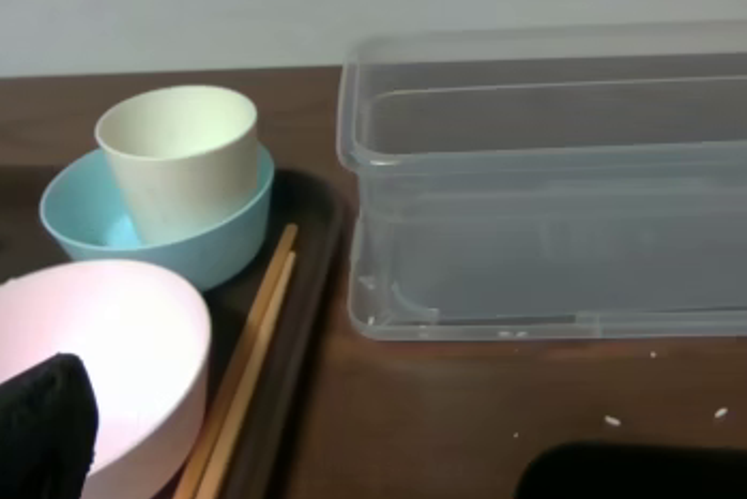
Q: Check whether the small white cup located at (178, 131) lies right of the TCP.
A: Nope
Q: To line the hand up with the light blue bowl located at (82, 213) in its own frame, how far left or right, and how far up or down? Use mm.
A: It's 181mm left and 107mm down.
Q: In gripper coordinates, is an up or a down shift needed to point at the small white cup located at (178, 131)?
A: Move the gripper down.
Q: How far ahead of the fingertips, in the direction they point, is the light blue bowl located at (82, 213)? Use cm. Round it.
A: Approximately 25cm.
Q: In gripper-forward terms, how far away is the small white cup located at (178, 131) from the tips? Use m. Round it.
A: The small white cup located at (178, 131): 0.27m.
